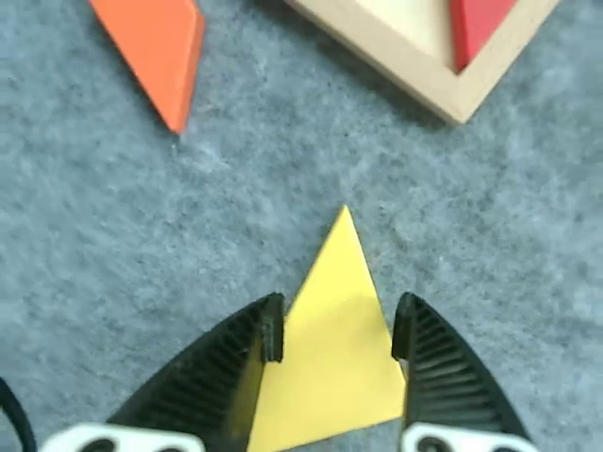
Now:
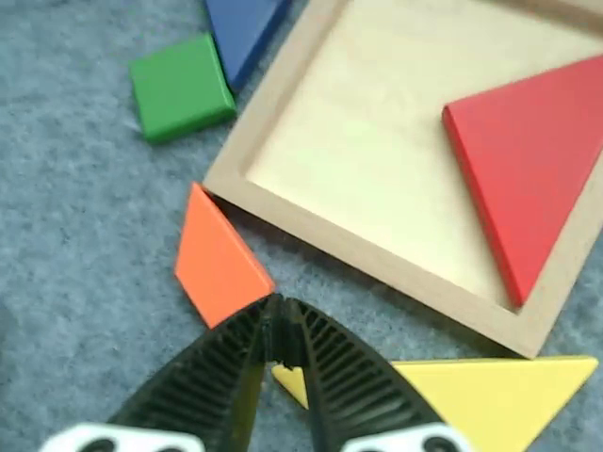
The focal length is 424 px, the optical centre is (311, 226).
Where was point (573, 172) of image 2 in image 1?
out of view
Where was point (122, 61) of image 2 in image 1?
out of view
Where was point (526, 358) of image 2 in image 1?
[456, 122]
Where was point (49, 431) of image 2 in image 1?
out of view
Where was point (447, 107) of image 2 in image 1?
out of view
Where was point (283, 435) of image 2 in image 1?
[204, 184]
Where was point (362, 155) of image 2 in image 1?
out of view
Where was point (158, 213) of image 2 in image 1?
out of view
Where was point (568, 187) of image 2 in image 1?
out of view
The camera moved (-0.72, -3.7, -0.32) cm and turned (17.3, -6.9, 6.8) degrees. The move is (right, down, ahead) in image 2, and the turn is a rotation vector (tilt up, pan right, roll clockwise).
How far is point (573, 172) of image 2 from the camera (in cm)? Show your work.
Match in image 1: out of view, so can't triangulate
Depth by eye ≈ 12.9 cm
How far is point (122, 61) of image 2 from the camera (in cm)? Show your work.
Match in image 1: out of view, so can't triangulate
Depth by eye ≈ 17.5 cm
